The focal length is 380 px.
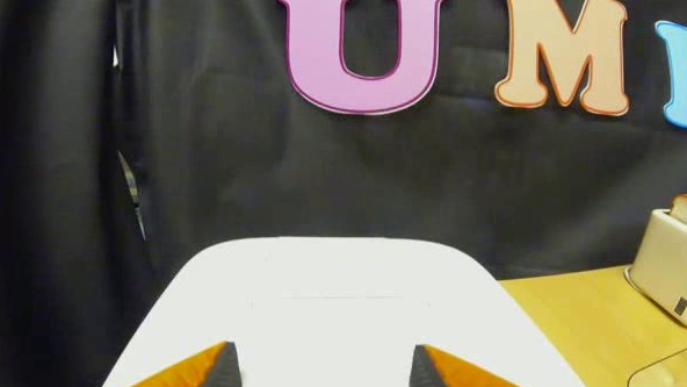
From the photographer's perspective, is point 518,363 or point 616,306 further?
point 616,306

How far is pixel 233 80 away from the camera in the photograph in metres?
0.552

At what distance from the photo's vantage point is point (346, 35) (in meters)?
0.561

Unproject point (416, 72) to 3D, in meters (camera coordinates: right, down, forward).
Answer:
(0.119, -0.223, 0.566)

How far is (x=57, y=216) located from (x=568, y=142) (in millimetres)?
864

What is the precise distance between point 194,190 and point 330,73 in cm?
31.0

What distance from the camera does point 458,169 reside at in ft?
2.026

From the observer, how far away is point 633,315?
42.7 cm

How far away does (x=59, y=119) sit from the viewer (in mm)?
407

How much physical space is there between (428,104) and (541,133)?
219 millimetres

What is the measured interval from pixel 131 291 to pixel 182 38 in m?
0.492

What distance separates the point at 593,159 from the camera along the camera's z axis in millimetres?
601

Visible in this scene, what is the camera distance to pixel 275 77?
575mm

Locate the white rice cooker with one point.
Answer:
[330, 324]

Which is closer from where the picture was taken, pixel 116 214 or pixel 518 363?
pixel 518 363

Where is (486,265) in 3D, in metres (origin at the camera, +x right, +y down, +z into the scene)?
(0.281, 0.157, 0.672)

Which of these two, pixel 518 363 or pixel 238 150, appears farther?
pixel 238 150

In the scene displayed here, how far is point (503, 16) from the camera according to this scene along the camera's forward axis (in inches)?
20.51
